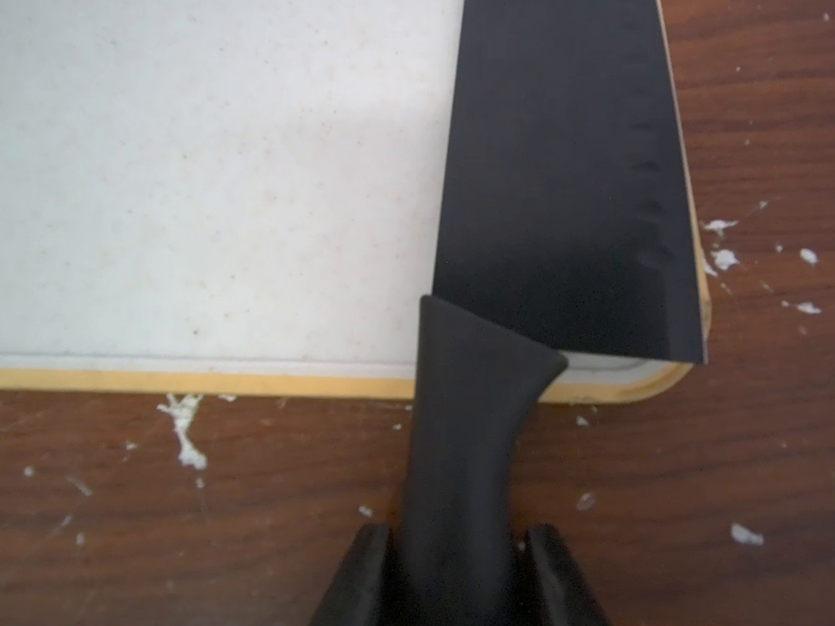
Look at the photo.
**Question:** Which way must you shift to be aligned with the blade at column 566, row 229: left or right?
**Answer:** right

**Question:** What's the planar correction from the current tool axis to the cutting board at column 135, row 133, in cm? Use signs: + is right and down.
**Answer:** (-9.8, -7.1)

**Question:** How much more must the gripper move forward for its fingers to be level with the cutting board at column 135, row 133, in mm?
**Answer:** 78

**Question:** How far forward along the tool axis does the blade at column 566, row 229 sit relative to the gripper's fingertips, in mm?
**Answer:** 49

